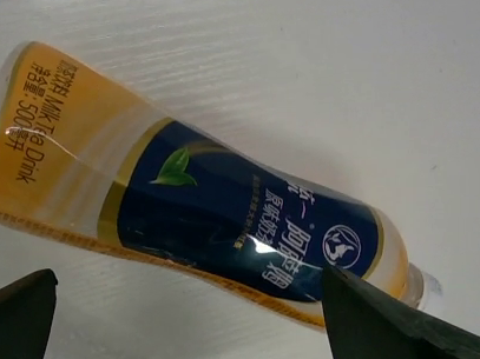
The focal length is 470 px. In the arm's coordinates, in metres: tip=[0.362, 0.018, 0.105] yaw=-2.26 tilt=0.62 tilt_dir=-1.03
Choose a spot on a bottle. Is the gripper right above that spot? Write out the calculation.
Bottle: at (77, 163)
Spot straight below the gripper: (175, 251)
Offset right in the image ≈ -0.031 m
Offset up in the image ≈ 0.035 m
Image right, in the arm's axes = (cos(yaw), sin(yaw)) = (cos(-2.26), sin(-2.26)) = (-0.636, -0.772)
Image up, in the arm's axes = (-sin(yaw), cos(yaw)) = (0.772, -0.636)
Move = offset right · image right + offset up · image up = -0.031 · (-0.636, -0.772) + 0.035 · (0.772, -0.636) = (0.047, 0.002) m
Target = tip + move = (0.362, 0.018) + (0.047, 0.002) = (0.409, 0.020) m
Length of the move = √(0.047² + 0.002²) = 0.047 m
Lined up (within 0.02 m)? 0.047 ≥ 0.02, so no
